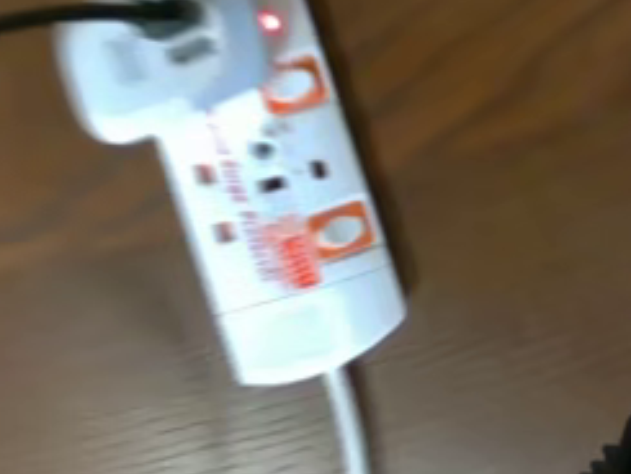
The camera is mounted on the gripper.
the spot at pixel (614,336) or the spot at pixel (142,88) farther away: The spot at pixel (614,336)
the spot at pixel (426,264) distance to camera: 33 cm
depth of the spot at pixel (68,130): 33 cm
distance from camera to the spot at pixel (462,153): 32 cm
depth to the spot at pixel (240,96): 30 cm
